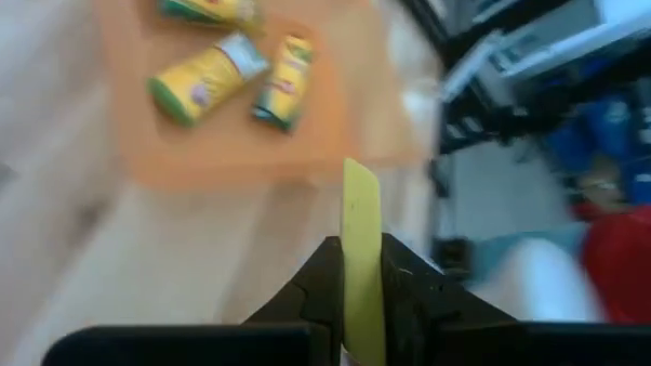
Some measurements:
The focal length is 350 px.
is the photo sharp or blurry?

pretty blurry

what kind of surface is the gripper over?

it's over a light, wood-look surface.

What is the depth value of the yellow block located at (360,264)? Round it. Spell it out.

nine centimetres

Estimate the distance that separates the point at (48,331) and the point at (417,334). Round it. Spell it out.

nineteen centimetres

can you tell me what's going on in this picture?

a black gripper holds a flat yellow-green piece above a pale surface, with some yellow cylinders on an orange tray and a cluttered background off to the right.

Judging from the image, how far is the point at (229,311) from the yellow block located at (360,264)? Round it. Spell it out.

seventeen centimetres

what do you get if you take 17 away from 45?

28

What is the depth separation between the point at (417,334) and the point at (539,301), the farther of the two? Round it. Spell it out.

eleven centimetres

